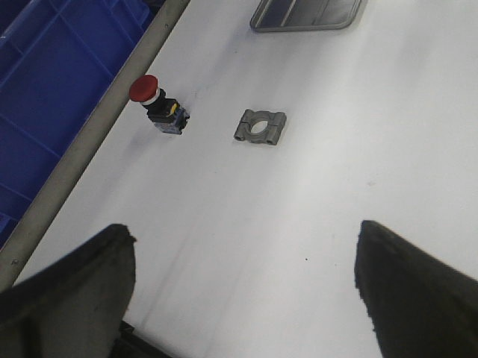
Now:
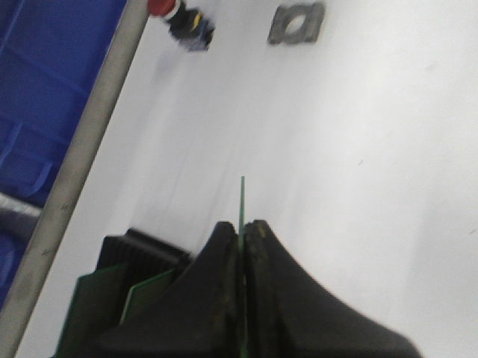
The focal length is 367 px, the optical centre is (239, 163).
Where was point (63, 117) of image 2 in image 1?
[30, 176]
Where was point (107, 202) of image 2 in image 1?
hidden
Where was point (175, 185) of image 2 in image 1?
hidden
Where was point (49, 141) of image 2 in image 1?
[12, 198]
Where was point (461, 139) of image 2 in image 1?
hidden
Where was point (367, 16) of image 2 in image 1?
[318, 132]
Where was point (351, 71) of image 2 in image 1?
[300, 176]
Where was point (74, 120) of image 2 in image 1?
[41, 180]
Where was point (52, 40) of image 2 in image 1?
[37, 106]
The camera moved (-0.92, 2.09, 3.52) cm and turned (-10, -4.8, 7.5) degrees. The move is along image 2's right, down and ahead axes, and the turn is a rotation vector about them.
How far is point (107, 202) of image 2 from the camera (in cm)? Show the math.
Match in image 1: hidden, so can't triangulate
Depth by eye ≈ 44.4 cm
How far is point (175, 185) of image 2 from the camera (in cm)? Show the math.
Match in image 1: hidden, so can't triangulate
Depth by eye ≈ 40.0 cm
